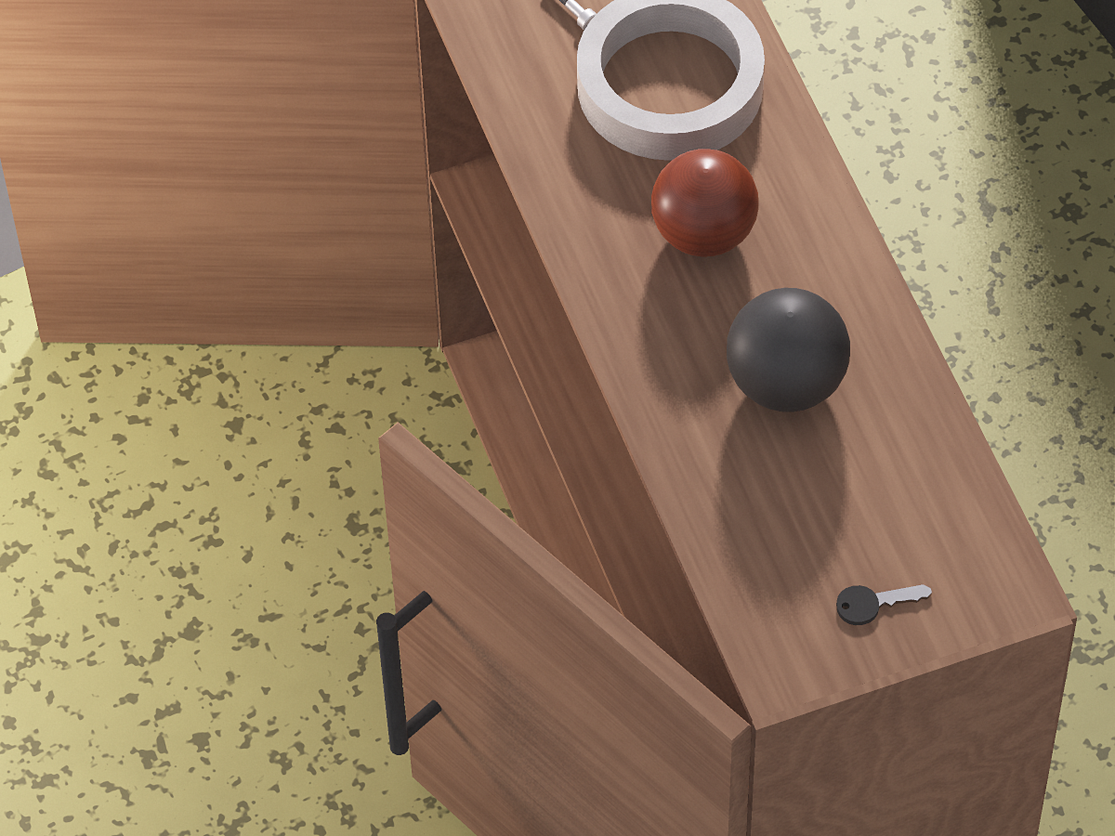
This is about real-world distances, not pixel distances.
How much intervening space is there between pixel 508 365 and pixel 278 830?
353 mm

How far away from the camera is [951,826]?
7.052 feet

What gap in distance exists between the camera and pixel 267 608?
245.4 cm

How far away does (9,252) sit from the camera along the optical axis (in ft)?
11.348

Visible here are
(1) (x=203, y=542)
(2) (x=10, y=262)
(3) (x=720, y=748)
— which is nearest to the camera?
(3) (x=720, y=748)

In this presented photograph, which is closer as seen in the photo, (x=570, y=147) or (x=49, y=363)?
(x=570, y=147)

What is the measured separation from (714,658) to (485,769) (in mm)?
159

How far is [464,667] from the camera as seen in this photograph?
7.203ft

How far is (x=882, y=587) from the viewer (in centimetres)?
201.8

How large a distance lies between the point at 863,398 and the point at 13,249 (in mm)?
1522

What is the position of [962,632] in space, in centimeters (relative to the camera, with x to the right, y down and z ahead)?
(20.2, 10.7, 200.4)

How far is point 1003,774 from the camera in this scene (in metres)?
2.120

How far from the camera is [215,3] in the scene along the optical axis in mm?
2268

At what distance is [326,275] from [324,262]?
14 millimetres

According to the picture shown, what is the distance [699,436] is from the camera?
2.070m

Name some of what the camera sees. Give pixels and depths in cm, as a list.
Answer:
- ball (788, 349): 202.8 cm

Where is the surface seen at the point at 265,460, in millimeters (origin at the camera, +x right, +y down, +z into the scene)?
(-183, 26, 2513)

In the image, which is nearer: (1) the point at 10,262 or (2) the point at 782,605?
(2) the point at 782,605
